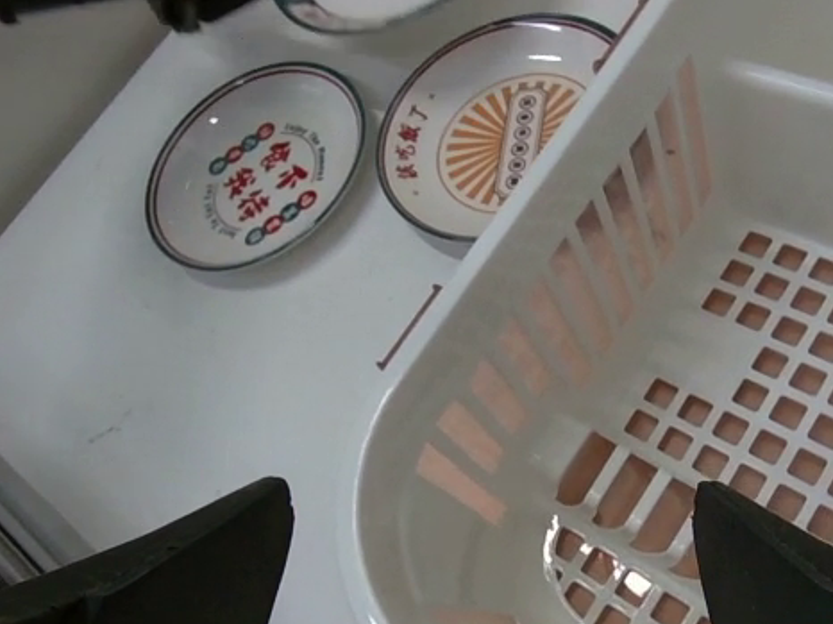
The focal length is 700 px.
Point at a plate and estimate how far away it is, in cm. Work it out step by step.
Pixel: (256, 168)
Edges: (168, 256), (345, 79)
Apparent span = √((345 − 168)² + (256 − 79)²) = 250 px
True span ≈ 19.8 cm
Depth = focal length × true span ÷ apparent span = 700 × 19.8 ÷ 250 = 55.4 cm
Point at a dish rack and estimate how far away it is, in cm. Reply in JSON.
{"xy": [776, 276], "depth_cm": 40.8}
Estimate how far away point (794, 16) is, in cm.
34.0
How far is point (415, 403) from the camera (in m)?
0.281
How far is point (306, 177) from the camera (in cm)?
54.9
